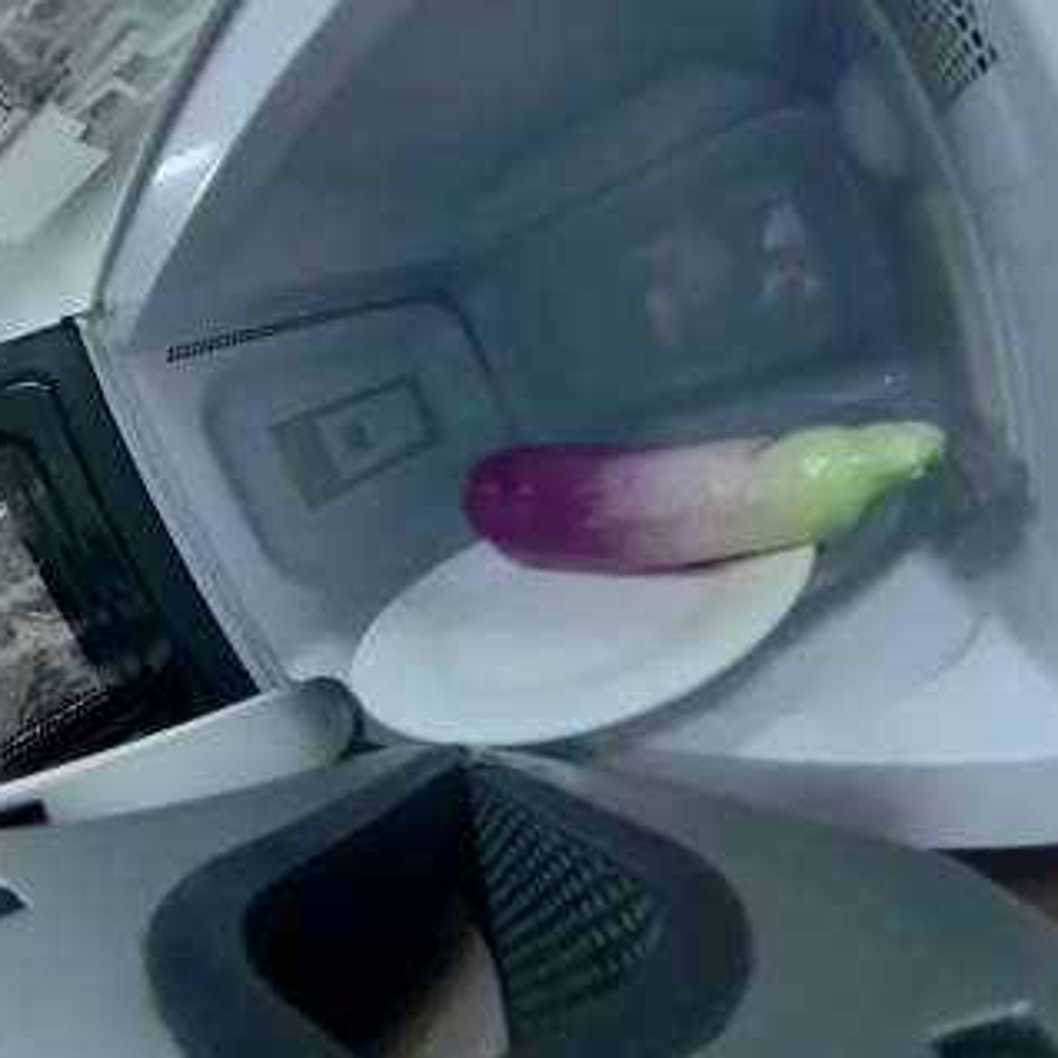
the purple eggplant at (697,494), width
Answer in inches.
About 1.4 in.
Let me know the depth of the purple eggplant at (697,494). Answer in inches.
It's 5.6 in away.
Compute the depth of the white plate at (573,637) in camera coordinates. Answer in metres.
Estimated at 0.147 m.
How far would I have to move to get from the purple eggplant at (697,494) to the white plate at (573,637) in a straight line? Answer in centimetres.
Looks like 5.7 cm.
